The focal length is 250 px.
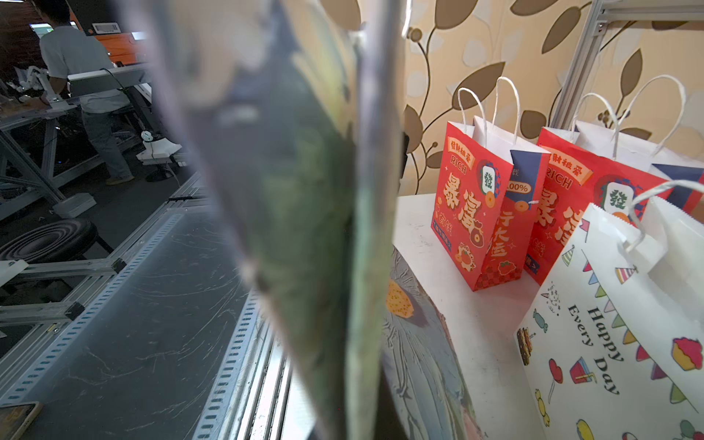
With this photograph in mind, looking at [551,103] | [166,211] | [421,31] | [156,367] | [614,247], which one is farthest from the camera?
[166,211]

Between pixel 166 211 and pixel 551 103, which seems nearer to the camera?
pixel 551 103

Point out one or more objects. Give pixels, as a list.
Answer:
- worker (76, 53)

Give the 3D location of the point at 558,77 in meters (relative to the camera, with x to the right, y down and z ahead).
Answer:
(0.540, -0.346, 0.664)

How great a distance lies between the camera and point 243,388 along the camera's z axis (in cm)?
40.9

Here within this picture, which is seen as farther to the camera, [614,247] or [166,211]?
[166,211]

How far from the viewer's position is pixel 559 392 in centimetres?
29.1

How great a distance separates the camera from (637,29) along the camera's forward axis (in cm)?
51.3

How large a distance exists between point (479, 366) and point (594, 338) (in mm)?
197

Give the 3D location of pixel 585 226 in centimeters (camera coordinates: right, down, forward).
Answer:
(25.2, 1.1, 27.4)

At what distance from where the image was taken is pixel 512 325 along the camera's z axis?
17.47 inches

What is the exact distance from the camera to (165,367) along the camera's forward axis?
446 mm

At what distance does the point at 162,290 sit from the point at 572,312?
2.556 feet

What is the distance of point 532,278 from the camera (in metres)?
0.513

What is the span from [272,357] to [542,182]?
1.736 ft

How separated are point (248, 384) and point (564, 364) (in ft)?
1.485

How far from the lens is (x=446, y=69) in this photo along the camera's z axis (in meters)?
0.655

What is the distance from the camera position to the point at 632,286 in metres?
0.207
